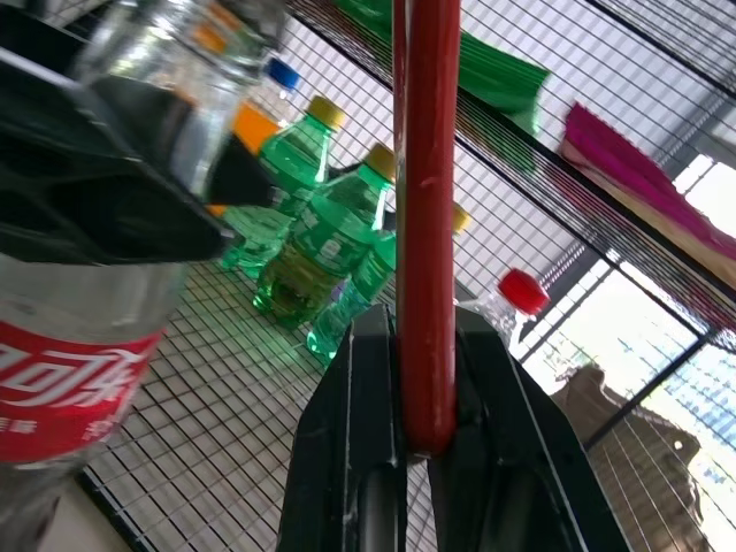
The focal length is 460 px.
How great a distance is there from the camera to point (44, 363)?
100 millimetres

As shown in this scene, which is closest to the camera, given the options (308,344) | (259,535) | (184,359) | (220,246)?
(220,246)

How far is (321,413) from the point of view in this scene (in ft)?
0.216

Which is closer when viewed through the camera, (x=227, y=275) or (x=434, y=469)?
(x=434, y=469)

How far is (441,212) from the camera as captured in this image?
64 millimetres

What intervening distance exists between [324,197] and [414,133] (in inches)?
10.88

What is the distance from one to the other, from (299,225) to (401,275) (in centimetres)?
27.8

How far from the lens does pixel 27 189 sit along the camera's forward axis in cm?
7.2

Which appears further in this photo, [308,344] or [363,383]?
[308,344]

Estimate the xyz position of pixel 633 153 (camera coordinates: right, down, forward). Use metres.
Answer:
(0.098, -0.045, 0.164)

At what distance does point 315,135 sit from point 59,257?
293 millimetres

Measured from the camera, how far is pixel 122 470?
18.2 cm

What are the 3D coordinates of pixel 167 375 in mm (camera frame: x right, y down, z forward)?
(-103, 53, 239)

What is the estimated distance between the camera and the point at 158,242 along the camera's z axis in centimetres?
8.2

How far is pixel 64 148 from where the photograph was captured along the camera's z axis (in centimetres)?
6.9

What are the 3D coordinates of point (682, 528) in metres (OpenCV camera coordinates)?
(0.244, 0.193, 0.343)

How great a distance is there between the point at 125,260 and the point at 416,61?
62 mm

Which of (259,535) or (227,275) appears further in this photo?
(227,275)

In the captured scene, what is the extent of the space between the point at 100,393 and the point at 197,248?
0.058m

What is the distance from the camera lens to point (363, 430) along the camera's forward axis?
62mm

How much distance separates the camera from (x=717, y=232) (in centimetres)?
15.1

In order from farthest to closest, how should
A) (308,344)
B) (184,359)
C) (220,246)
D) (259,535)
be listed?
(308,344) → (184,359) → (259,535) → (220,246)

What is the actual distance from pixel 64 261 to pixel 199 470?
0.155m
